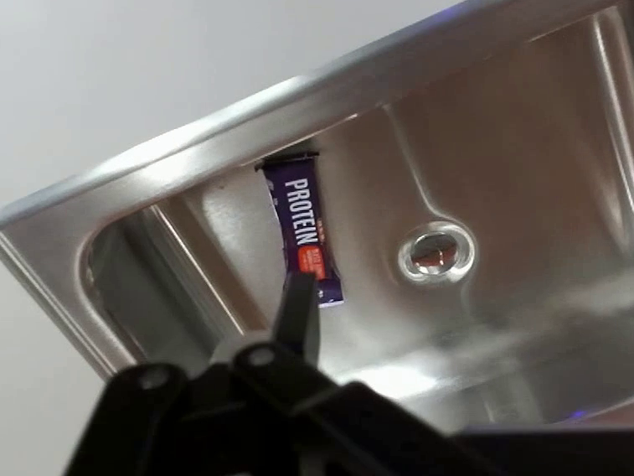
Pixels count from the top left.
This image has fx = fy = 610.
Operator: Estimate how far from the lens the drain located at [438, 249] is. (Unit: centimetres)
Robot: 53.4 centimetres
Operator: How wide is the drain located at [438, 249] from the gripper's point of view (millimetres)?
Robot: 67 millimetres
